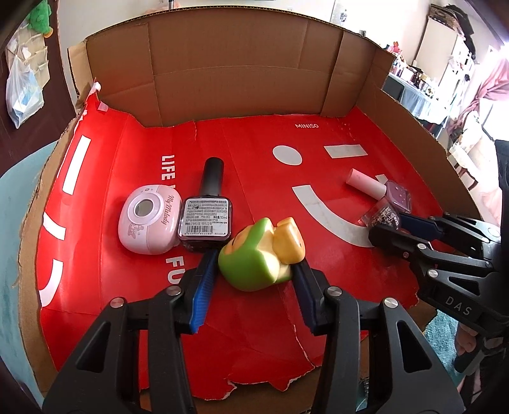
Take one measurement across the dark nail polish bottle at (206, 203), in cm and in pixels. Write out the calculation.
Actual span ≈ 3.3 cm
Opposite edges: (182, 203), (231, 205)
Apparent span = sqrt((231 - 182)^2 + (205 - 203)^2) = 49 px
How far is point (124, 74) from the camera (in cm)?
13.5
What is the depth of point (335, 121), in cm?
25.7
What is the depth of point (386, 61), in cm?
16.5
